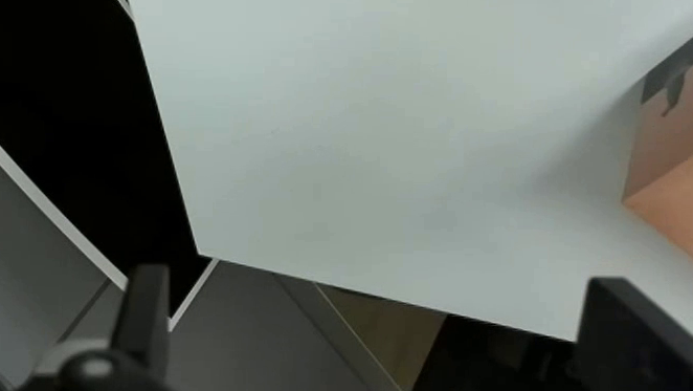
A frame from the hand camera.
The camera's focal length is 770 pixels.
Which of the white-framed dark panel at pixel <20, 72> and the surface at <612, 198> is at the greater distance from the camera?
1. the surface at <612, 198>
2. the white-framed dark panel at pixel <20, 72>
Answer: 2.
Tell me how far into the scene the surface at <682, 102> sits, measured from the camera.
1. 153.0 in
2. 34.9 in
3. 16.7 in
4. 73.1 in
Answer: 3.
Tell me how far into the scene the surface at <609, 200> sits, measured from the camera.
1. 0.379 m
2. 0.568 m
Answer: 2.
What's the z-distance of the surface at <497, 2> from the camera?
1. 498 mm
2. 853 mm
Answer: 1.
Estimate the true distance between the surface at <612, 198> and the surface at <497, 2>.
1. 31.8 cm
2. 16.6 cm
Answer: 2.
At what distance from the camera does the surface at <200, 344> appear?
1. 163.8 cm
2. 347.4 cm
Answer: 1.
